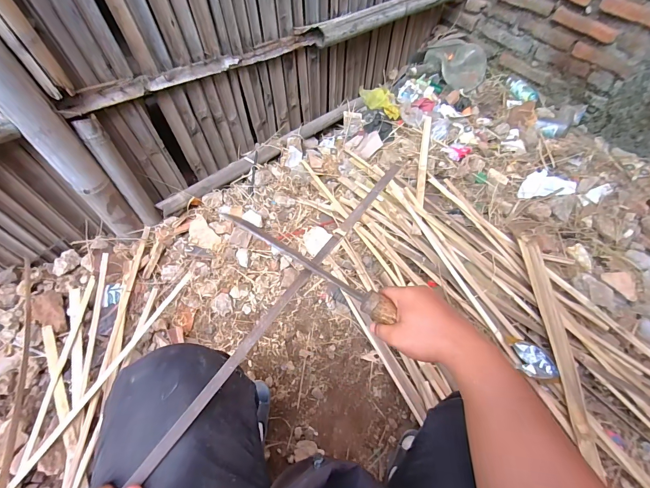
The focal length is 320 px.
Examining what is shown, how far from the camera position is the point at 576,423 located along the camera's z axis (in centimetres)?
67.2

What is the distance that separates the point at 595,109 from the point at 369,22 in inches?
34.44

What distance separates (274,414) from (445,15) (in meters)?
1.640

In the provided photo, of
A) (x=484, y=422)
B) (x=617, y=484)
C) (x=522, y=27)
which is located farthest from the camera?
(x=522, y=27)

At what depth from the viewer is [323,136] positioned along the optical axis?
1193 millimetres

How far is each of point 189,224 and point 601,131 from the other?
1462mm

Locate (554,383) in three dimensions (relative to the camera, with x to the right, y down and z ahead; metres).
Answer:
(0.509, 0.309, 0.709)

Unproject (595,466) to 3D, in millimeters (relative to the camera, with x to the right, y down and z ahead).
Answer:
(542, 446, 640)

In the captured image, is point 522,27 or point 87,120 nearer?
point 87,120

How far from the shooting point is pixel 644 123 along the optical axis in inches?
42.47

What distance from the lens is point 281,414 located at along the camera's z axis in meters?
0.725

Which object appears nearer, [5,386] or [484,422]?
[484,422]

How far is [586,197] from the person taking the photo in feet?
3.318

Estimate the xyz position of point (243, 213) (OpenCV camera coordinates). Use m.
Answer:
(-0.237, -0.089, 0.927)

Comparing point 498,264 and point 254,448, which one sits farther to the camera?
point 498,264

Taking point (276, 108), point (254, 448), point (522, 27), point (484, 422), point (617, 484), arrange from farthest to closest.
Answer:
1. point (522, 27)
2. point (276, 108)
3. point (617, 484)
4. point (254, 448)
5. point (484, 422)

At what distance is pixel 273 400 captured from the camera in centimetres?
74.2

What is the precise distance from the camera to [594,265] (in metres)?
0.892

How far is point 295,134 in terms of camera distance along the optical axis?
3.522ft

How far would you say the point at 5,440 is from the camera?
623 mm

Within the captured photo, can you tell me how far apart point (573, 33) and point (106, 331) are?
171.1 cm

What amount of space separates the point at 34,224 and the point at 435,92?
1.377 m

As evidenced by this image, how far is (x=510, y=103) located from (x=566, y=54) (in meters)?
0.226
